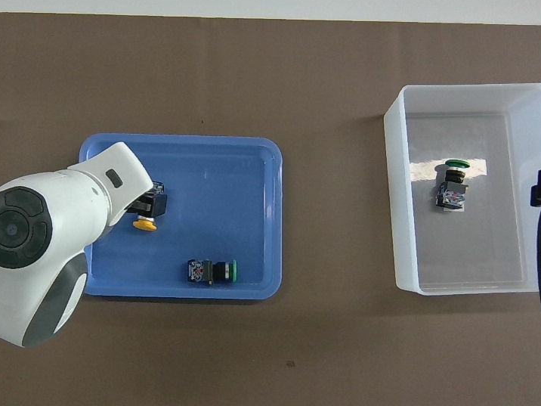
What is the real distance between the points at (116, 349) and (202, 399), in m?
0.163
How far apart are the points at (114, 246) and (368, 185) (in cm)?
44.7
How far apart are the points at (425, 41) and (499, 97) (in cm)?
16.0
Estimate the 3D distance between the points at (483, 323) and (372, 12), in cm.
57.8
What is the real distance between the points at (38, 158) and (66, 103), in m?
0.108
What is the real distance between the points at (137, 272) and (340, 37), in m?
0.551
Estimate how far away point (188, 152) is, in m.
0.891
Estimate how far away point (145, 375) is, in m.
0.848
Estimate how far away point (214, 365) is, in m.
0.851
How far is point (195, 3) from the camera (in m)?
0.936
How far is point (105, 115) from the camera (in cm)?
90.0
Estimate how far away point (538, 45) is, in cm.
92.8
